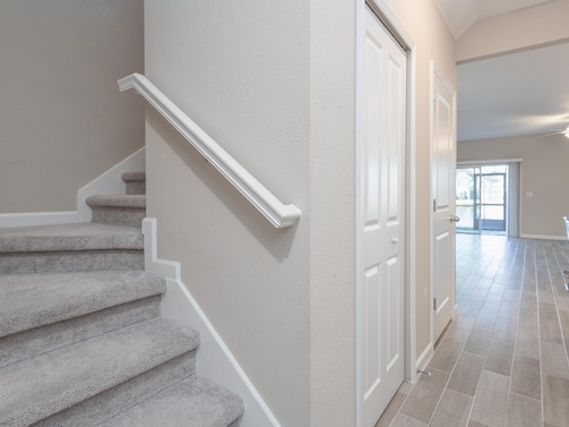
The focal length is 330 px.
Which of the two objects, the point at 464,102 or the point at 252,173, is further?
the point at 464,102

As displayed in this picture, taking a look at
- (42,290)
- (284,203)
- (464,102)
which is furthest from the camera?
(464,102)

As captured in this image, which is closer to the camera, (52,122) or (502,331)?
(52,122)

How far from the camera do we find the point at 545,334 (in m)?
2.67

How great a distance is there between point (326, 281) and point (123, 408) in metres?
0.83

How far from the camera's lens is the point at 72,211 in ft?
7.44

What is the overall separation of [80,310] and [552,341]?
3209 mm

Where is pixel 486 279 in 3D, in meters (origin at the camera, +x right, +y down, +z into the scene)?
(2.76, 0.90, 4.49)

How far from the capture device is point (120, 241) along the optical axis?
1.63 meters

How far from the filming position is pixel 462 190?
33.9ft

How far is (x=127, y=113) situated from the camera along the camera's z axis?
2611 mm

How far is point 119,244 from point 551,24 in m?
3.49

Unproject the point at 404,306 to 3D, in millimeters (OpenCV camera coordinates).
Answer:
(723, 564, 1972)

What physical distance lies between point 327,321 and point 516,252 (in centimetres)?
709

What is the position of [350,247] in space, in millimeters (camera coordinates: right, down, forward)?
(256, 135, 1284)

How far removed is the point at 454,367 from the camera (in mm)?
2170

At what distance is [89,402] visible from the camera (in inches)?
40.1

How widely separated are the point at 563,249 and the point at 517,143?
314cm

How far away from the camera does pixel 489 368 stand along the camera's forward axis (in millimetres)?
2148

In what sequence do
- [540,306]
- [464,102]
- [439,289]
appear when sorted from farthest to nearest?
[464,102]
[540,306]
[439,289]

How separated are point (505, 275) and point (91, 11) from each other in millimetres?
5582

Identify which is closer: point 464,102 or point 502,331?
point 502,331

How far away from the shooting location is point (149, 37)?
156 centimetres
